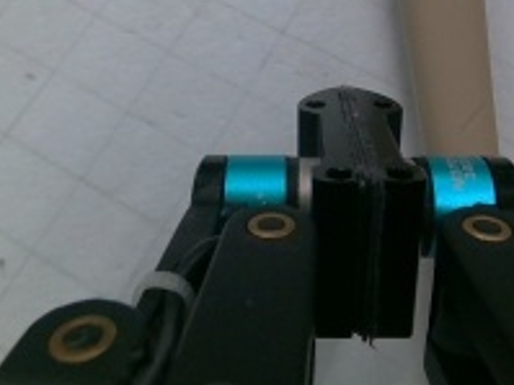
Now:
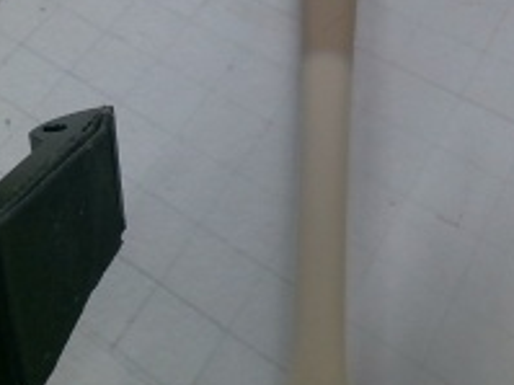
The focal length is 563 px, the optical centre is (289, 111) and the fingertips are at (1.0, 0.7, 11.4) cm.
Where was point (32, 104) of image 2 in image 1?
[33, 233]
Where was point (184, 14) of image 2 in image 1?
[237, 81]
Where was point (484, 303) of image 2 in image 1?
out of view
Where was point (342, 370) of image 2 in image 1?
out of view
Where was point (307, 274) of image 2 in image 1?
out of view
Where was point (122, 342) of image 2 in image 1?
out of view
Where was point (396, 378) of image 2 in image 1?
out of view
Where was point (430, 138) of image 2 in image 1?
out of view
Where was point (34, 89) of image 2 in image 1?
[34, 207]
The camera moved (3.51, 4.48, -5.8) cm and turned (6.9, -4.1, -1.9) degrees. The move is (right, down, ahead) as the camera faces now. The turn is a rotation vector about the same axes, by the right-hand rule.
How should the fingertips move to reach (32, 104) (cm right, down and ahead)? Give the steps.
Match in image 1: (33, 233)
Lens distortion: small
With the camera's turn undone = (33, 233) rotated by (-6.9, 4.1, 1.9) degrees = (68, 293)
Disparity in y = 293 - 104 = 189 px
Pixels from centre = 293 - 111 = 182 px
Depth = (focal length * move down - pixels from centre * move ahead) / disparity = (563 * 4.48 - 182 * (-5.8)) / 189 = (2522.24 - (-1055.6)) / 189 = 3577.84 / 189 = 18.9 cm
Right of the camera = (x - centre x) * depth / focal length = (32 - 289) * 18.9 / 563 = -8.6 cm
Down from the camera = (y - centre y) * depth / focal length = (104 - 111) * 18.9 / 563 = -0.2 cm
Offset = (right, down, depth) - fingertips = (-8.6, -0.2, 18.9) - (1.0, 0.7, 11.4) = (-9.6, -0.9, 7.5) cm
Between the fingers? no
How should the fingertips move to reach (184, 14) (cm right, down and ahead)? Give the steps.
Match in image 1: (237, 81)
Lens distortion: small
With the camera's turn undone = (237, 81) rotated by (-6.9, 4.1, 1.9) degrees = (277, 148)
Disparity in y = 148 - 14 = 134 px
Pixels from centre = 148 - 111 = 37 px
Depth = (focal length * move down - pixels from centre * move ahead) / disparity = (563 * 4.48 - 37 * (-5.8)) / 134 = (2522.24 - (-214.6)) / 134 = 2736.84 / 134 = 20.4 cm
Right of the camera = (x - centre x) * depth / focal length = (184 - 289) * 20.4 / 563 = -3.8 cm
Down from the camera = (y - centre y) * depth / focal length = (14 - 111) * 20.4 / 563 = -3.5 cm
Offset = (right, down, depth) - fingertips = (-3.8, -3.5, 20.4) - (1.0, 0.7, 11.4) = (-4.8, -4.2, 9.0) cm
Between the fingers? no
